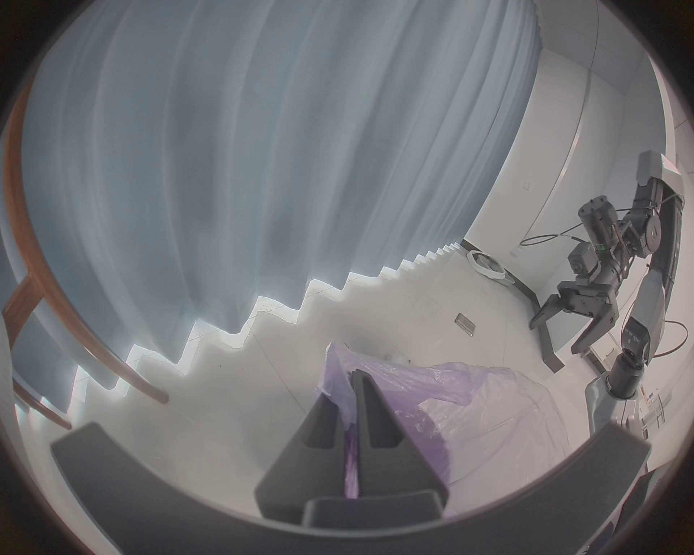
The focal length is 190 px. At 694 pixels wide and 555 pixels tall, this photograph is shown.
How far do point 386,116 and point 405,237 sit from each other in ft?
1.85

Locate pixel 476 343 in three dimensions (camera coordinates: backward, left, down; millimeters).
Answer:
(-757, -619, 311)

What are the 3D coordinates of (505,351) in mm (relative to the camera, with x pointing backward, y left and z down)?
(-766, -842, 387)

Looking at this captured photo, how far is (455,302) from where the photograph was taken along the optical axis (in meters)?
0.98

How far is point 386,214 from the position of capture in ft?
2.21

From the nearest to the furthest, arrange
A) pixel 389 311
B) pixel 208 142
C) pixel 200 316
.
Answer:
pixel 208 142 < pixel 200 316 < pixel 389 311

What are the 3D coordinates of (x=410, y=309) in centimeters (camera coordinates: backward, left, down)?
(-81.4, -28.7, 14.0)

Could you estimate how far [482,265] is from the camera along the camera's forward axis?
1.55 meters

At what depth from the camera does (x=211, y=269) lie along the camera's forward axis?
1.038ft

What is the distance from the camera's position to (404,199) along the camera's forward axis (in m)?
0.64

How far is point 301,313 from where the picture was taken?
2.055 feet

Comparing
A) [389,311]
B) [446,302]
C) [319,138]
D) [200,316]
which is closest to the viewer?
[319,138]

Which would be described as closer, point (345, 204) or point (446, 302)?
point (345, 204)

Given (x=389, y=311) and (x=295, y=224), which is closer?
(x=295, y=224)

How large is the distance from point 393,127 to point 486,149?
98.0 cm

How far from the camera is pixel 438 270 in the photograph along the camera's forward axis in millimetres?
1238

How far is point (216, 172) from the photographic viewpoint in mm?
204

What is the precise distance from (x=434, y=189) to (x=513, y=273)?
1.68 metres

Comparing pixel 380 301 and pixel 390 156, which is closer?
pixel 390 156

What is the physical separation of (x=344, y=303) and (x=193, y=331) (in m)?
0.53

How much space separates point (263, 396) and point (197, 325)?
29.4cm

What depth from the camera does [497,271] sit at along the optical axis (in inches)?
58.48

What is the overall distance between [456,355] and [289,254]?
0.73 meters
